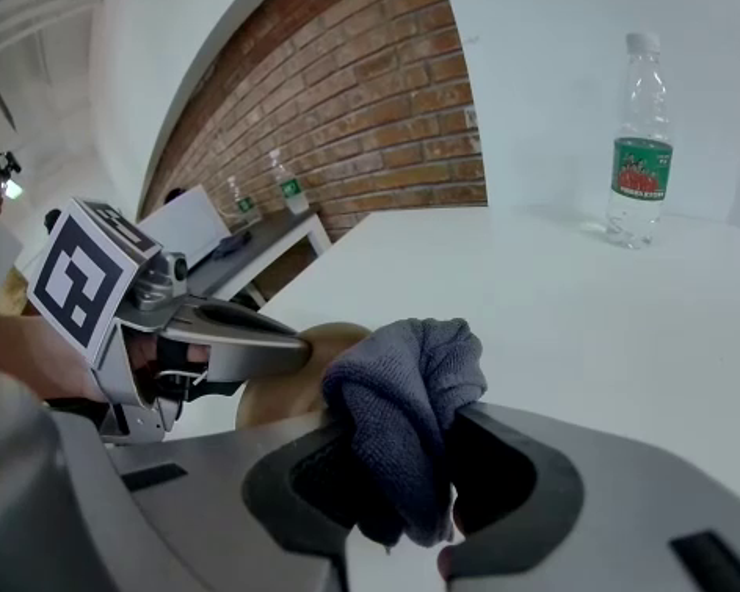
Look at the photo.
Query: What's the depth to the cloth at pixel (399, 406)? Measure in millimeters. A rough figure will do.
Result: It's about 87 mm away.
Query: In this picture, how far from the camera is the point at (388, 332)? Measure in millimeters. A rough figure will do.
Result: Close to 108 mm.
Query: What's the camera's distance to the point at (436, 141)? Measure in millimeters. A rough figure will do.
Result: Maybe 471 mm.
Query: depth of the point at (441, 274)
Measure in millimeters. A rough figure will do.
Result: Roughly 259 mm.
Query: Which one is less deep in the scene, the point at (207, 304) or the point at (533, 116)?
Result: The closer one is the point at (207, 304).
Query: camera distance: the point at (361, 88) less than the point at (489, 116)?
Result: no
